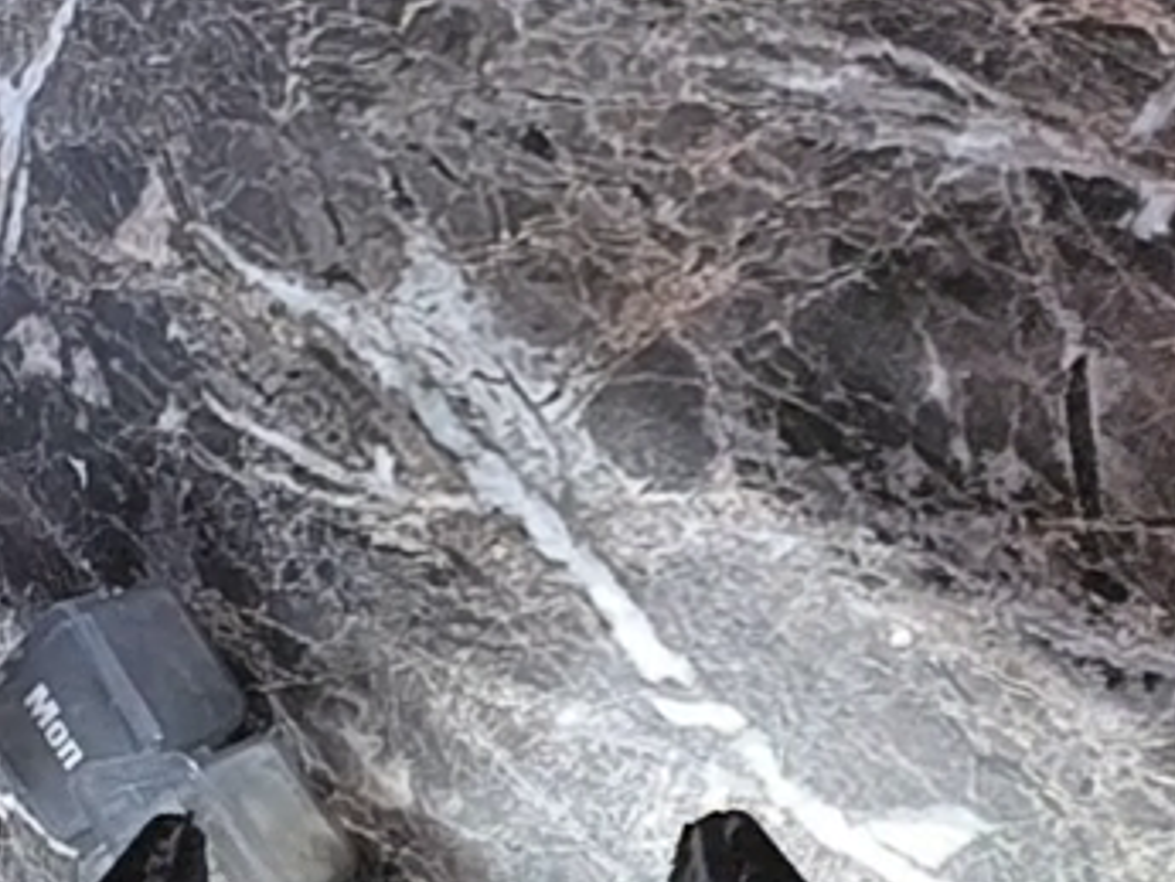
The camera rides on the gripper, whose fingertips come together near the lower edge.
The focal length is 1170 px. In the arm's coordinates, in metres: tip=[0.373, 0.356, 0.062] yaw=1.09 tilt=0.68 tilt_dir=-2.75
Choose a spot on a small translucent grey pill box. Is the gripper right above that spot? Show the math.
Small translucent grey pill box: pixel (117, 675)
Spot straight below the gripper: (655, 695)
Error right in the image: about -0.071 m
Error up in the image: about -0.006 m
Image right, in the arm's axes = (cos(yaw), sin(yaw)) = (cos(1.09), sin(1.09)) = (0.462, 0.887)
Image up, in the arm's axes = (-sin(yaw), cos(yaw)) = (-0.887, 0.462)
Move = error right * image right + error up * image up = -0.071 * (0.462, 0.887) + (-0.006) * (-0.887, 0.462) = (-0.027, -0.066) m
New position = tip + move = (0.373, 0.356) + (-0.027, -0.066) = (0.346, 0.290) m
Length of the move = sqrt((-0.027)^2 + (-0.066)^2) = 0.071 m
Lined up (within 0.02 m)? 0.071 >= 0.02, so no
